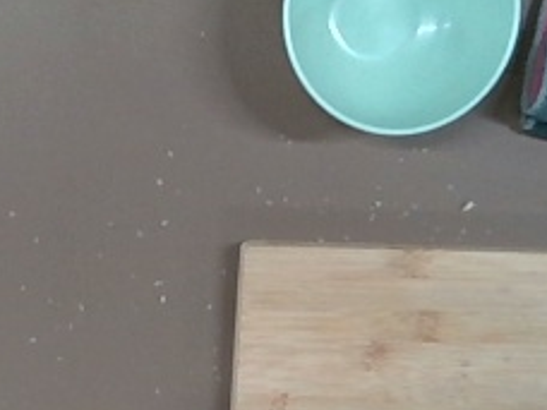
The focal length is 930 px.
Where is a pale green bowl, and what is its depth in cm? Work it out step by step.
Position in the image: (401, 5)
Opposite edges: (284, 11), (519, 11)
Apparent span = 519 - 284 = 235 px
Real span ≈ 11.6 cm
Distance = focal length × real span / apparent span = 930 × 11.6 / 235 = 45.9 cm
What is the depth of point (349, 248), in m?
0.526
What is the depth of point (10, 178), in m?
0.524
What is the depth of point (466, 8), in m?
0.481
